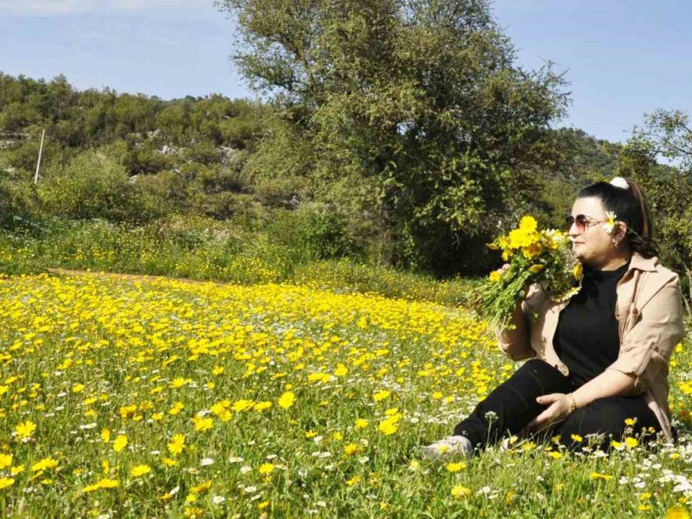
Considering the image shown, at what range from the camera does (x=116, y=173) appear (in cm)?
2852

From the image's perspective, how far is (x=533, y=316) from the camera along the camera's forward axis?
142 inches

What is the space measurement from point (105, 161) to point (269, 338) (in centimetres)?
2802

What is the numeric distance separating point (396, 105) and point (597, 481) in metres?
17.9

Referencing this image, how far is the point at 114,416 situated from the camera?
3.35 meters

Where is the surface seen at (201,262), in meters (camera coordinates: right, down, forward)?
(-3.67, 0.09, 17.36)

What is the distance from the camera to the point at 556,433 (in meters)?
3.28

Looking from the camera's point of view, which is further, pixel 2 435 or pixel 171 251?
pixel 171 251

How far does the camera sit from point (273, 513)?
7.45 feet

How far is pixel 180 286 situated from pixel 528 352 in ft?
26.6

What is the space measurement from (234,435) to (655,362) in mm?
1899

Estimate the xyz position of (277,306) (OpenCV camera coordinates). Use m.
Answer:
(-0.82, 0.56, 8.17)

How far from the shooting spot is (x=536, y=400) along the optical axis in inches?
127

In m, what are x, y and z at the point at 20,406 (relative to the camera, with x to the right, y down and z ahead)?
(-1.59, 0.72, 3.31)

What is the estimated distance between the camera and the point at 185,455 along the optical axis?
2.71 m

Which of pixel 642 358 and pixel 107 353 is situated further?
pixel 107 353

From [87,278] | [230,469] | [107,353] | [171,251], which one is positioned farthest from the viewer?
[171,251]

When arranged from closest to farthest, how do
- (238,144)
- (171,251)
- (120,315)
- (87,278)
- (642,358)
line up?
(642,358), (120,315), (87,278), (171,251), (238,144)

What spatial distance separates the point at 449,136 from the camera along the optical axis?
21.4 meters

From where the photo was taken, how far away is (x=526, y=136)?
21870mm

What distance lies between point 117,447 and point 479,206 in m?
19.3

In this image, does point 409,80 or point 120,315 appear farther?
point 409,80

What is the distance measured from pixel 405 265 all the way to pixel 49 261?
11557mm
